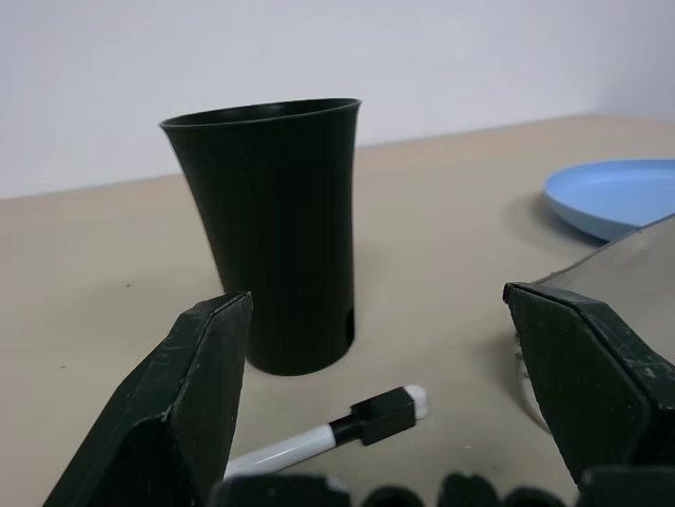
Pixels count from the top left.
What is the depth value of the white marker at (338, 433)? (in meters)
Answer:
0.160 meters
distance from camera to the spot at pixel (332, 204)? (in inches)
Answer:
7.1 inches
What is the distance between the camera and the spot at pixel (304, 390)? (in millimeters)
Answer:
189 millimeters
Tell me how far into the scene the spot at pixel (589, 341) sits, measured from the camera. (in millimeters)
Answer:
71 millimeters
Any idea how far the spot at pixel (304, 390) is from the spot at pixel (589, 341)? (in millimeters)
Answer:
140 millimeters
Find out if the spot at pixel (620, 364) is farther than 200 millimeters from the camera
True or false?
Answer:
false
